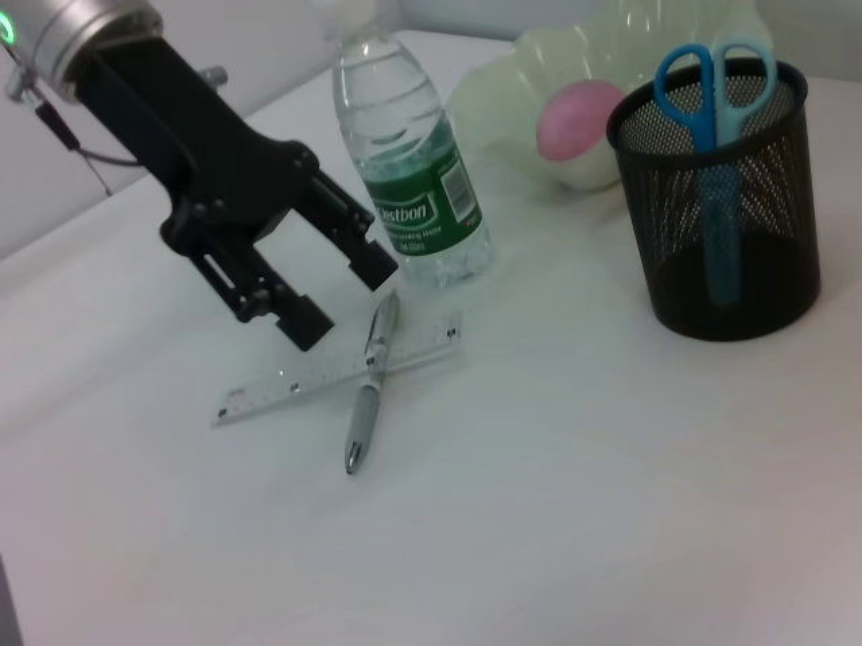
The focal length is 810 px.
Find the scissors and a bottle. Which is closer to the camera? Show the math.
Scissors: at (709, 93), depth: about 36.6 cm
Bottle: at (411, 175), depth: about 45.0 cm
Comparison: 36.6 < 45.0
Closer to the camera: scissors
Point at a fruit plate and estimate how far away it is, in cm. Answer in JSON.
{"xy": [517, 74], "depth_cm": 61.6}
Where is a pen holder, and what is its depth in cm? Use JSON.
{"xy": [734, 256], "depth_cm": 35.3}
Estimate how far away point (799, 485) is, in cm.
31.2
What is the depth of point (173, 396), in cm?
51.2
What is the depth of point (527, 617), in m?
0.308
